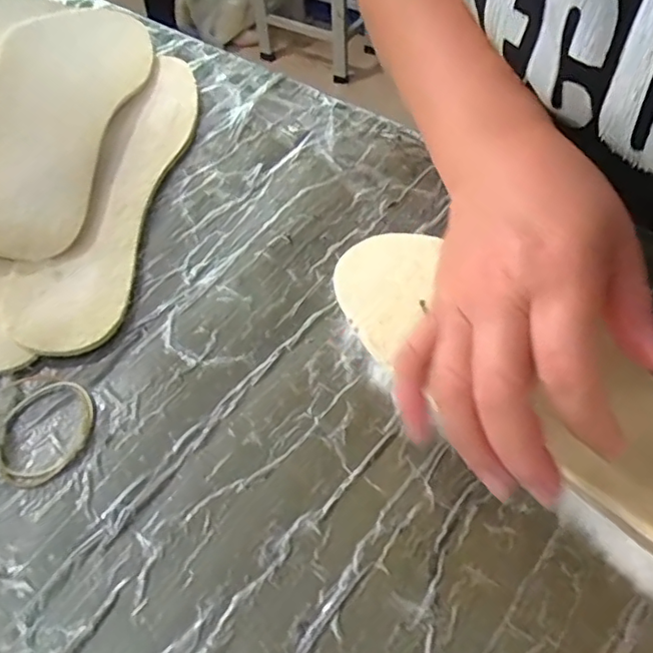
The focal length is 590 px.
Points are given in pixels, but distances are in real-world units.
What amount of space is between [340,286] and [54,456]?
0.17 metres

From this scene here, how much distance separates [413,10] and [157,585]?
326 millimetres

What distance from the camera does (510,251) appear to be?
0.717ft

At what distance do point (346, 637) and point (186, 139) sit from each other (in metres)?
0.33

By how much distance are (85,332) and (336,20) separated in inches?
62.01

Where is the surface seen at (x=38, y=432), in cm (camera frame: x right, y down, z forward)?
(-14.6, 5.3, 30.3)

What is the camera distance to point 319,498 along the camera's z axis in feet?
0.91

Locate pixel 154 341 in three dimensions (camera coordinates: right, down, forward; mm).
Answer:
(-96, 8, 332)

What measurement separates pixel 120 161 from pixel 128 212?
43 millimetres

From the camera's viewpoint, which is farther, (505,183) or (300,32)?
(300,32)

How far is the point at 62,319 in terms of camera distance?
0.33 m

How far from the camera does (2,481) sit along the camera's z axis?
0.938ft

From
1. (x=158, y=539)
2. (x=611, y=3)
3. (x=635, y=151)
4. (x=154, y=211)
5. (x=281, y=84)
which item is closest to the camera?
(x=611, y=3)

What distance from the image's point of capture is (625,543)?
247 millimetres

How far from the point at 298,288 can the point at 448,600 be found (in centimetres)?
18.1

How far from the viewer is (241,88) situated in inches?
17.90

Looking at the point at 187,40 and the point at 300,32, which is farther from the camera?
the point at 300,32

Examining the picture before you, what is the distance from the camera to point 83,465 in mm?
291

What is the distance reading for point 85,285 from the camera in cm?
34.3

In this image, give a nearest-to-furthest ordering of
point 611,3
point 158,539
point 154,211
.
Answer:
1. point 611,3
2. point 158,539
3. point 154,211

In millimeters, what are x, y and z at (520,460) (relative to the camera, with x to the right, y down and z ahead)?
(68, 47, 206)

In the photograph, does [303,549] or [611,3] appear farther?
[303,549]

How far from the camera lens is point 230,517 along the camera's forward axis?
0.28m
